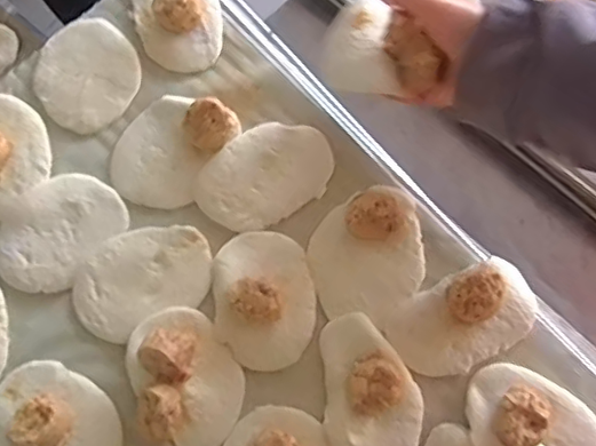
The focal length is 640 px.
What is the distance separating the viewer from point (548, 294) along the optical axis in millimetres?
629

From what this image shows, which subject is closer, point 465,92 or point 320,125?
point 465,92

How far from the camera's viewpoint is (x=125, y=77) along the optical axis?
557 millimetres

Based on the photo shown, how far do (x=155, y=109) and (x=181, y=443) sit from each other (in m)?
0.272

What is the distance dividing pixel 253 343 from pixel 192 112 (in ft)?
0.634

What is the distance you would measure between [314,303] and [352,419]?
3.61 inches

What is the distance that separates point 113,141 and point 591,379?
1.409 ft

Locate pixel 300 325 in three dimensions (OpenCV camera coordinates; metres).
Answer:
(0.002, 0.080, 0.502)

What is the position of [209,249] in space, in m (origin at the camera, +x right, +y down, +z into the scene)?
(-0.071, 0.022, 0.518)

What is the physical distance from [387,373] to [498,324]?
9.7 centimetres

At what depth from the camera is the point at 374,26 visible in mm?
516

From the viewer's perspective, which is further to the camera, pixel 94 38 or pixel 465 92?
pixel 94 38

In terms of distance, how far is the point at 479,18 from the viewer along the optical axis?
1.470ft

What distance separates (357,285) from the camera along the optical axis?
0.507m

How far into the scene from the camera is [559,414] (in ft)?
1.554

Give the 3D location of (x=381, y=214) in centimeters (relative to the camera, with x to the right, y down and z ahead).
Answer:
(6.4, -0.7, 49.0)

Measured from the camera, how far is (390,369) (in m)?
0.469

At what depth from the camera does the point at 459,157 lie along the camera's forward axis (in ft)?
2.268

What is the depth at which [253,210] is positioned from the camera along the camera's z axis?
1.710 feet

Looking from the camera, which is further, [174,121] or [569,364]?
[174,121]

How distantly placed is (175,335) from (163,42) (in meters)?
0.259
